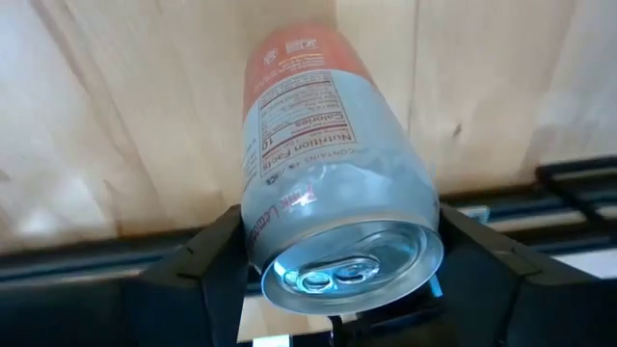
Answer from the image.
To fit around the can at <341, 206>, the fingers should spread 5.2 cm.
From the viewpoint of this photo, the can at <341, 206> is 7.8 cm away.
